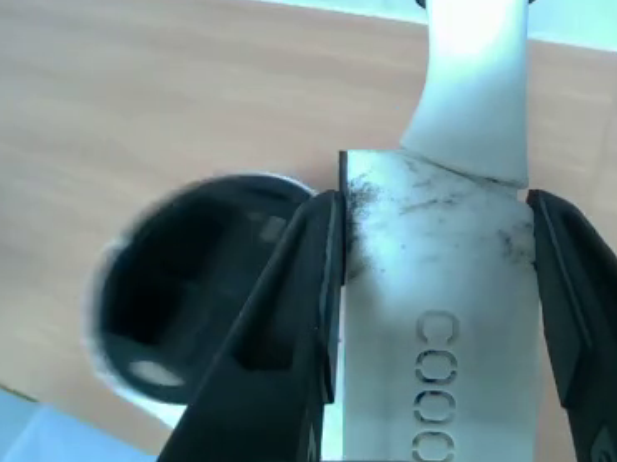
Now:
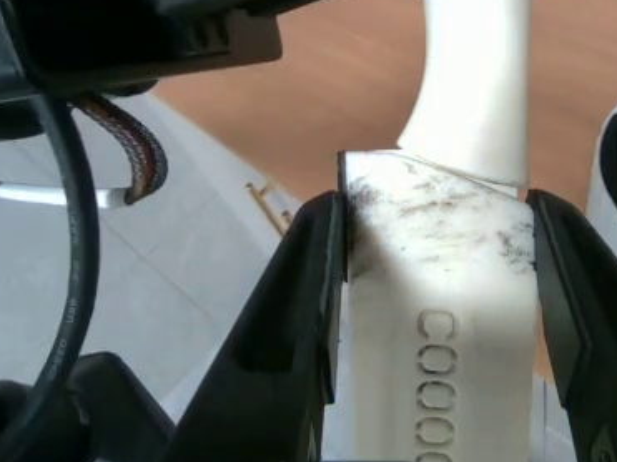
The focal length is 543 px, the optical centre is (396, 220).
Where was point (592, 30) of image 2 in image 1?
[251, 107]
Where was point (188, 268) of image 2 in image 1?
out of view
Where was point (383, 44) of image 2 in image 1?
[46, 145]
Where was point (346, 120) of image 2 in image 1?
[3, 239]
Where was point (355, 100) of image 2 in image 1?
[14, 214]
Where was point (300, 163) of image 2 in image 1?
out of view
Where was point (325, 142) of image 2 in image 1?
out of view
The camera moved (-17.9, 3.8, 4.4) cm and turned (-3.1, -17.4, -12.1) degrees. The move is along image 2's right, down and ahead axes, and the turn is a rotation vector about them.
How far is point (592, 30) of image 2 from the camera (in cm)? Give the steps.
Match in image 1: (251, 107)
Lens distortion: small
Corrected for the turn = (251, 107) rotated by (3.1, 17.4, 12.1) degrees = (447, 69)
Shift in x = 447 - 592 = -145 px
Pixels from centre = 447 - 396 = 51 px
Depth = (focal length * move right - pixels from centre * move ahead) / shift = (543 * (-17.9) - 51 * 4.4) / (-145) = (-9719.7 - 224.4) / (-145) = -9944.1 / (-145) = 68.6 cm
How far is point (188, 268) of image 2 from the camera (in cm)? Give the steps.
Match in image 1: out of view, so can't triangulate
Estimated depth: about 122.2 cm
